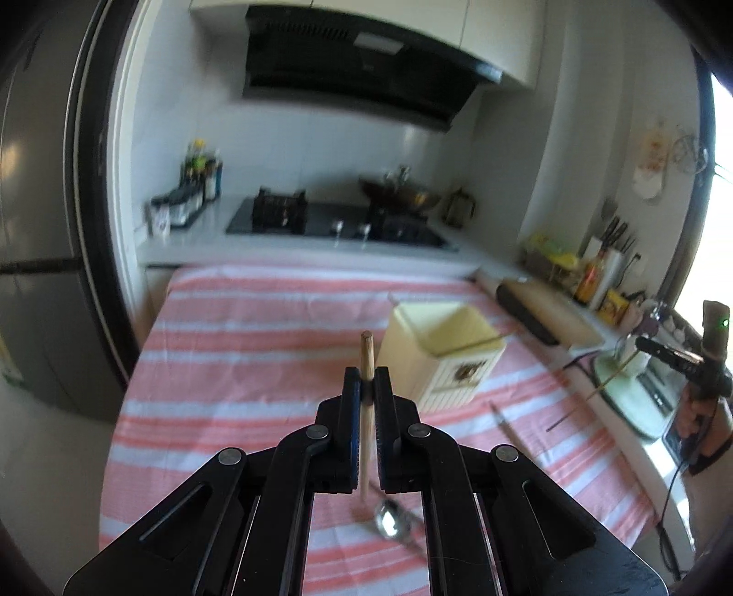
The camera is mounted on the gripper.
Let me know whether pixel 367,192 is farther from the camera than 1200 mm. Answer yes or no.
no
Give me the depth of the cream utensil holder @ 443,356. No need to be exact. Use a full sentence.
The camera sees the cream utensil holder @ 443,356 at a depth of 348 mm.
From where this photo was taken, how far away is the black stove @ 334,224? No need to be exact. Use a full sentence.
The distance from the camera to the black stove @ 334,224 comes out to 836 mm.
Am I right that the pink-and-white striped cloth @ 239,348 is closer to the camera than the metal spoon @ 388,521, or not? Answer yes or no.
no
Does the cutting board @ 550,311 or the dark range hood @ 362,73 sit farther from the camera? Use a full sentence.
Measured from the camera, the farther of the cutting board @ 550,311 and the dark range hood @ 362,73 is the dark range hood.
how far away is pixel 276,400 from the camera in this shot
No need to be exact. Use a full sentence.
Pixel 276,400 lies at roughly 380 mm from the camera.
From the camera, how far is pixel 195,251? No need to be exact. Use a full sentence.
The distance between the lens and pixel 195,251 is 614 mm.
Who's farther from the camera here, pixel 242,173 or pixel 563,393? Use a full sentence.
Of pixel 242,173 and pixel 563,393, the more distant from the viewpoint is pixel 242,173.
